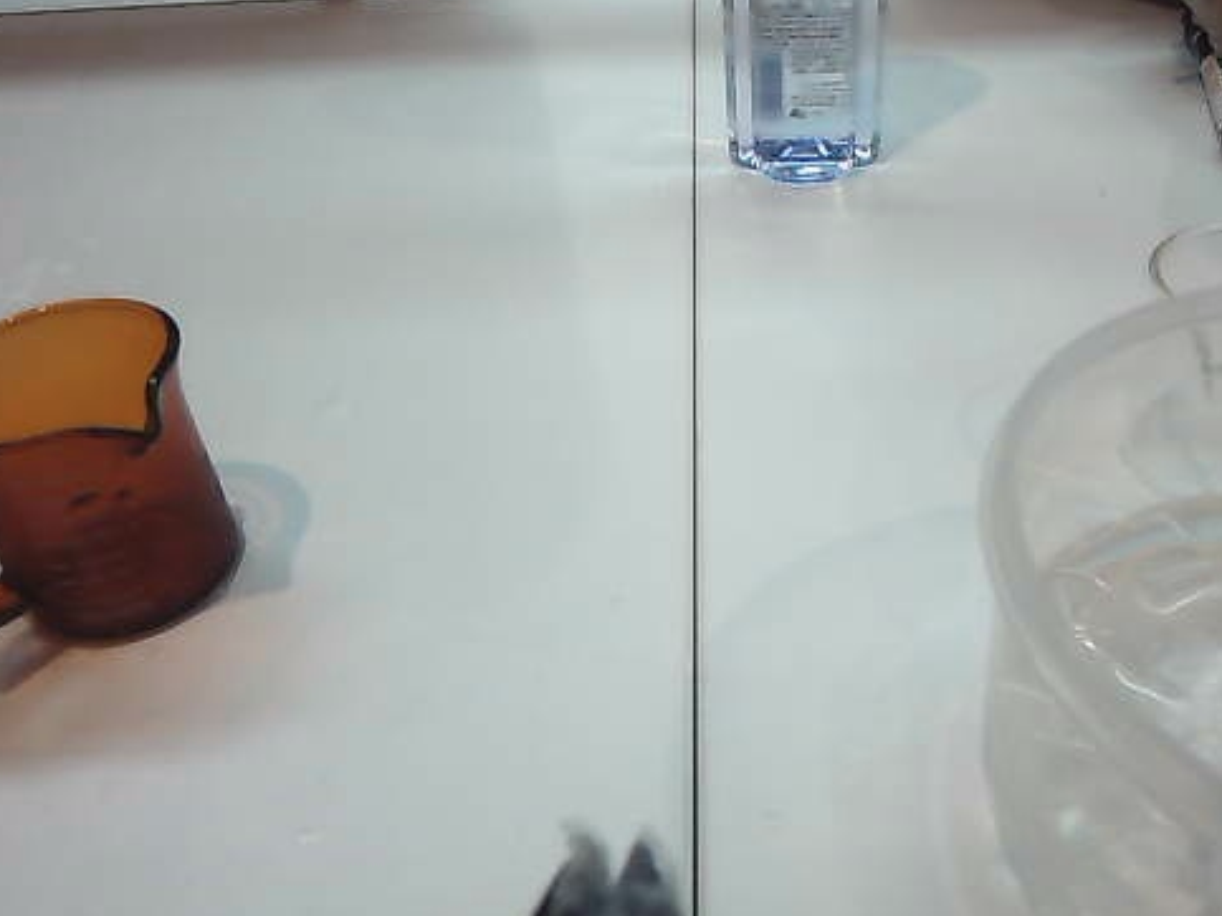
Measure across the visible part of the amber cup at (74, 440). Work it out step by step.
Physical size ≈ 8.1 cm
Opposite edges: (74, 299), (74, 643)
Size in the image = 643 − 299 = 344 px
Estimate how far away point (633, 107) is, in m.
0.516
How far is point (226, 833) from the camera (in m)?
0.232
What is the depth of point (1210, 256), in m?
0.396
